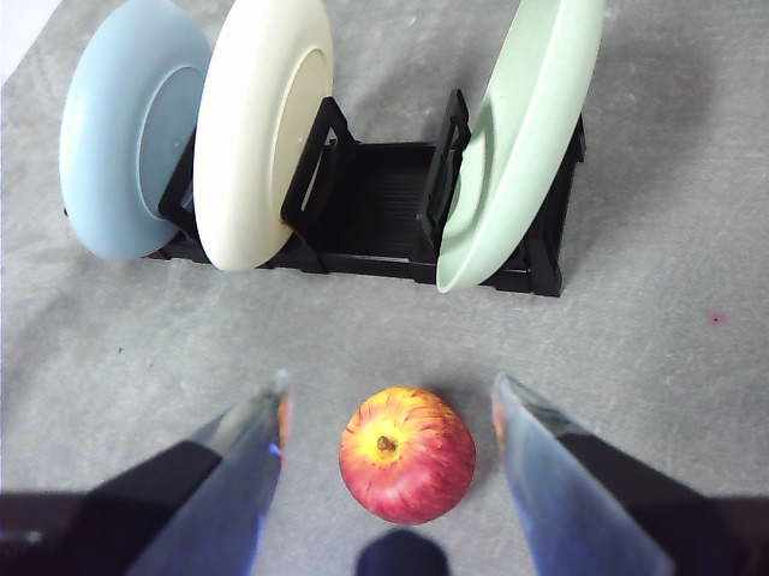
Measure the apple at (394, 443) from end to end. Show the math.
True size ≈ 7.2 cm
Endpoints: (358, 407), (456, 505)
Size in pixels = √((456 - 358)² + (505 - 407)²) = 139 px
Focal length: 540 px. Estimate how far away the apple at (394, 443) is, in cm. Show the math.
Depth = focal length × true size / size in pixels = 540 × 7.2 / 139 = 28.0 cm
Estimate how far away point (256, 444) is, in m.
0.104
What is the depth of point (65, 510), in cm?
5.5
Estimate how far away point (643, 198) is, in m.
0.357
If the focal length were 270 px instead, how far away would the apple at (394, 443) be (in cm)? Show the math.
Depth = focal length × true size / size in pixels = 270 × 7.2 / 139 = 14.0 cm
